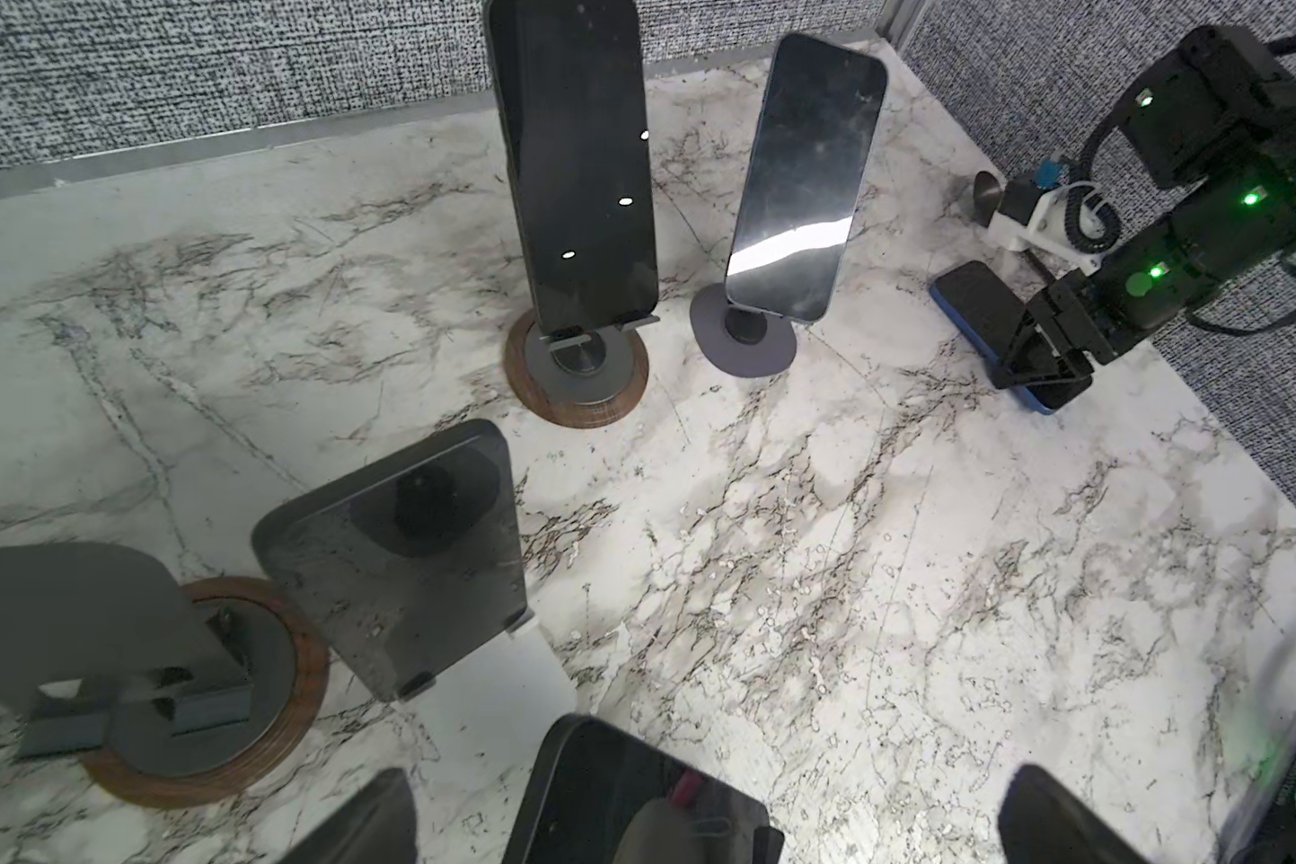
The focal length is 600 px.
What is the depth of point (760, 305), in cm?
39.1
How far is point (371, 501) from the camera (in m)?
0.168
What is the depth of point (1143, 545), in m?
0.482
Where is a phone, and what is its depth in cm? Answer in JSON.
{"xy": [564, 34], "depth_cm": 26.6}
